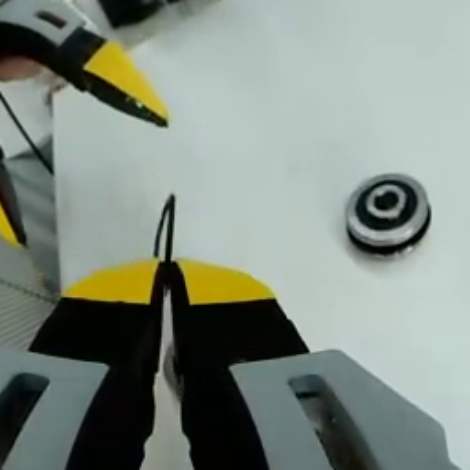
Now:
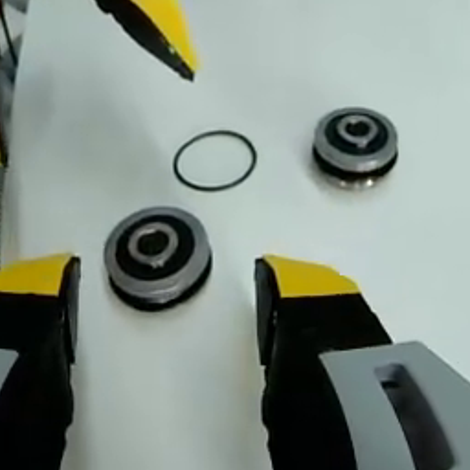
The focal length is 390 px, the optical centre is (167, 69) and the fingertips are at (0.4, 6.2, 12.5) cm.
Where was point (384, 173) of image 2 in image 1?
[421, 236]
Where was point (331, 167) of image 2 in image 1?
[368, 245]
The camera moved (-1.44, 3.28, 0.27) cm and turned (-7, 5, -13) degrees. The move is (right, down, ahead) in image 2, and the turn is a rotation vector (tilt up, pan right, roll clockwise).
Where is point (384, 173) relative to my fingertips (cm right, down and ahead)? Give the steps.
Same point in image 1: (421, 236)
Lens distortion: too large to triangulate
Depth ≈ 15.3 cm
Right of the camera ≈ 9.9 cm
Down from the camera ≈ 4.7 cm
Offset = (right, down, depth) - fingertips = (9.9, 4.7, 15.3) - (0.4, 6.2, 12.5) = (9.5, -1.5, 2.8) cm
Between the fingers? no
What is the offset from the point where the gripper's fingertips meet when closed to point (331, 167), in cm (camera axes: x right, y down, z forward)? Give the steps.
Same point in image 1: (368, 245)
Lens distortion: too large to triangulate
Depth ≈ 16.1 cm
Right of the camera ≈ 7.4 cm
Down from the camera ≈ 4.4 cm
Offset = (right, down, depth) - fingertips = (7.4, 4.4, 16.1) - (0.4, 6.2, 12.5) = (7.0, -1.8, 3.6) cm
Between the fingers? no
